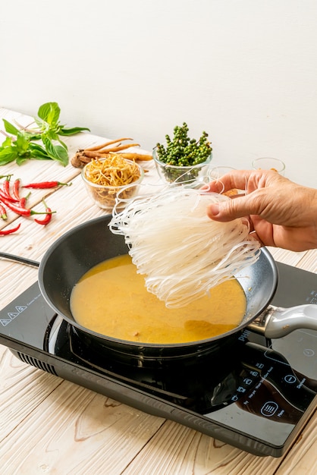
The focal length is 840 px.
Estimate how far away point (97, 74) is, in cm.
153.4
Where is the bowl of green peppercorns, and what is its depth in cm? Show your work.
Position in the image: (183, 157)
Opposite edges: (161, 177), (207, 134)
Apparent size = sqrt((207 - 161)^2 + (177 - 134)^2) = 63 px
Physical size: about 9.4 cm
Depth = focal length * physical size / apparent size = 840 * 9.4 / 63 = 125.3 cm
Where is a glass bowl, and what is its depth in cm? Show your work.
Position in the image: (111, 191)
Opposite edges: (87, 193), (139, 187)
Apparent size = sqrt((139 - 87)^2 + (193 - 187)^2) = 52 px
Physical size: about 7.5 cm
Depth = focal length * physical size / apparent size = 840 * 7.5 / 52 = 121.2 cm
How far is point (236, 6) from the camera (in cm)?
128.7
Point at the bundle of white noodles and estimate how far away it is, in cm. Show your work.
Position in the image: (183, 243)
Opposite edges: (111, 220), (247, 265)
Apparent size = sqrt((247 - 111)^2 + (265 - 220)^2) = 143 px
Physical size: about 16.5 cm
Depth = focal length * physical size / apparent size = 840 * 16.5 / 143 = 96.9 cm
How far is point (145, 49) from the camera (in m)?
1.44
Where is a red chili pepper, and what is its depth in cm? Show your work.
Position in the image: (46, 184)
Opposite edges: (23, 187), (70, 184)
Apparent size = sqrt((70 - 23)^2 + (187 - 184)^2) = 47 px
Physical size: about 7.5 cm
Depth = focal length * physical size / apparent size = 840 * 7.5 / 47 = 134.0 cm
